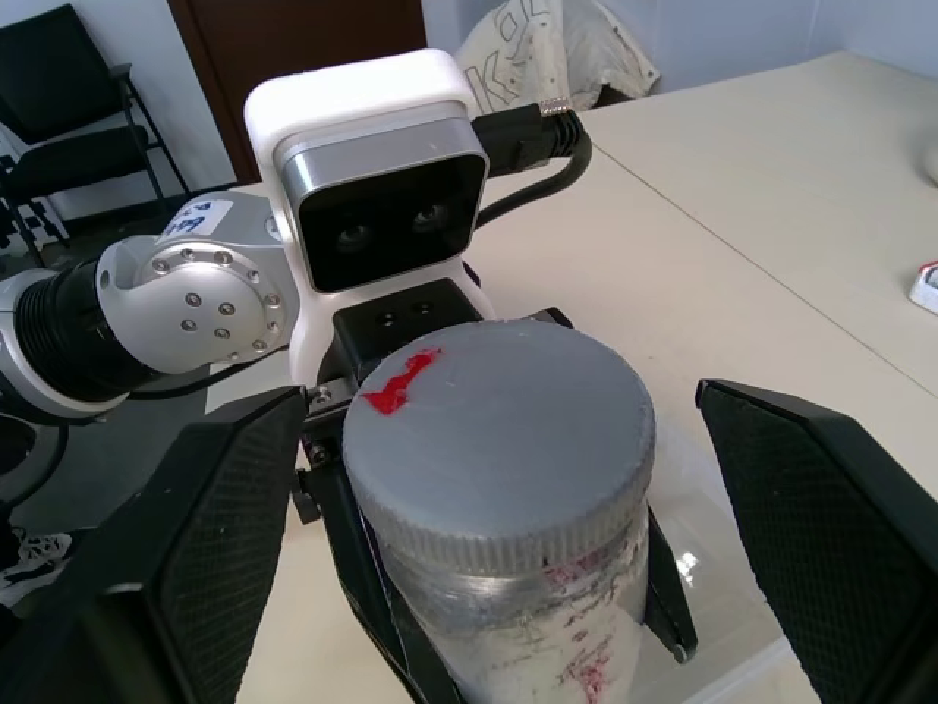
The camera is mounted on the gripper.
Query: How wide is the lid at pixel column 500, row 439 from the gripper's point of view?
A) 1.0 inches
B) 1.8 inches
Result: B)
